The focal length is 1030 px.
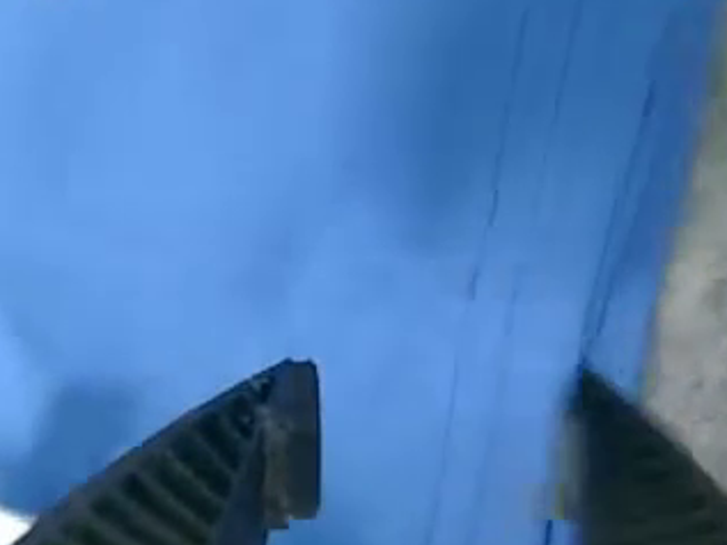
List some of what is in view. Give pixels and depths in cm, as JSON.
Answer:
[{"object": "blue shirt", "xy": [205, 90], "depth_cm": 14.5}]

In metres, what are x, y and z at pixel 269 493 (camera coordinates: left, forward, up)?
(0.011, 0.119, -0.025)

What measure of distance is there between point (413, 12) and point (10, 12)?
0.055m

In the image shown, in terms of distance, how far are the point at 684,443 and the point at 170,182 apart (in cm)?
9.1

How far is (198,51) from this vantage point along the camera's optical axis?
142 millimetres

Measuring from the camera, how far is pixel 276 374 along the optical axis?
0.421 feet

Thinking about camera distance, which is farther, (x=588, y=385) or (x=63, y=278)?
(x=63, y=278)

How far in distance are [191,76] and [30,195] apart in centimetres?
3.1

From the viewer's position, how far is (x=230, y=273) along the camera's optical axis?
0.157 m

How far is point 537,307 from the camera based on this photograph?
157 millimetres

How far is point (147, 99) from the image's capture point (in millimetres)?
146

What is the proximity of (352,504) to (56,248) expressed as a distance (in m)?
0.064

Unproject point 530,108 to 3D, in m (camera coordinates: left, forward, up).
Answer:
(-0.023, 0.143, 0.023)

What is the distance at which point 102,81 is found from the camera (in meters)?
0.145

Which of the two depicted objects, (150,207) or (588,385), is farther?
(150,207)

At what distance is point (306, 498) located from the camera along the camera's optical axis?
12.2cm

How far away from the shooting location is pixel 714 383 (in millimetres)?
161

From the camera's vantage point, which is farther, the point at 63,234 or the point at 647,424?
the point at 63,234
